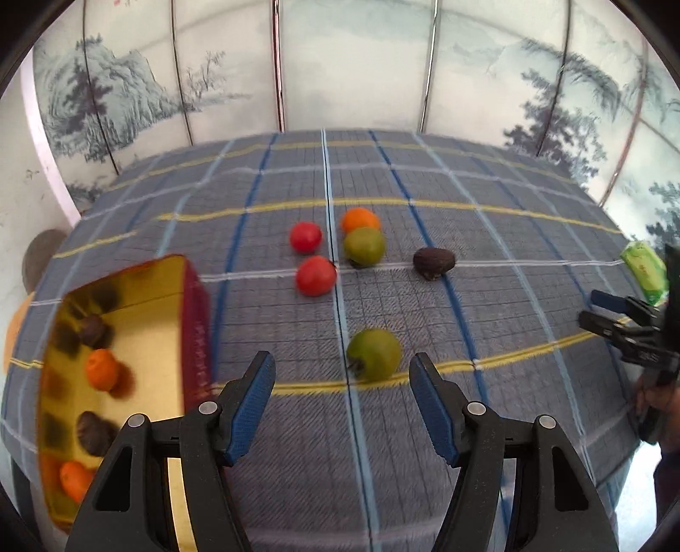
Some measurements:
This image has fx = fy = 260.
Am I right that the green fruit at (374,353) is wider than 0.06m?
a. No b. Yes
a
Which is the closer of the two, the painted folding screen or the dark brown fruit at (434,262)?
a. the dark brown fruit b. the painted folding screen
a
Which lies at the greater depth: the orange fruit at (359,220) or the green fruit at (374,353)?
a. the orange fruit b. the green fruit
a
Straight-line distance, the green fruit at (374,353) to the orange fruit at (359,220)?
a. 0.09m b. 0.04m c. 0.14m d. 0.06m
c
